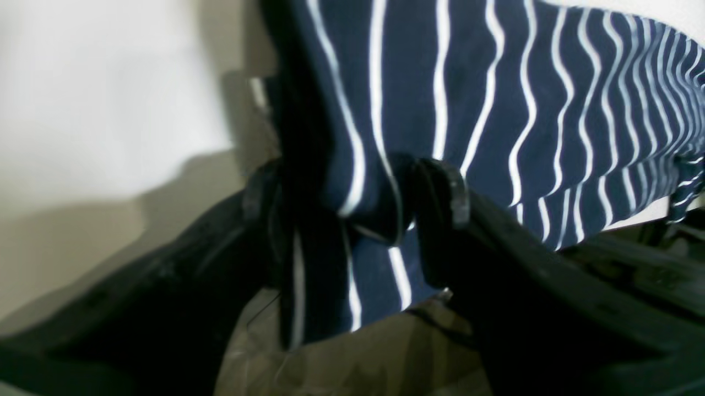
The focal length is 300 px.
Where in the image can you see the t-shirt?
(495,82)

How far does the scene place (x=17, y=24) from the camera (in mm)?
74

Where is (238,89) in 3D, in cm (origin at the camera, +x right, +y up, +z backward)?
(-4.0, 3.7, -10.0)

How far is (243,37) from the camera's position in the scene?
0.315 feet

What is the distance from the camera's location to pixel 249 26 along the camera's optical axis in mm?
96

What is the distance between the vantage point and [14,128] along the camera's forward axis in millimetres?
79

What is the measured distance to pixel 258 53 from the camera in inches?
3.77

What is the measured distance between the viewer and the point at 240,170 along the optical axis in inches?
4.15

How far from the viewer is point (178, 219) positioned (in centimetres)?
10.3

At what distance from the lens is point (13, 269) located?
0.286 ft
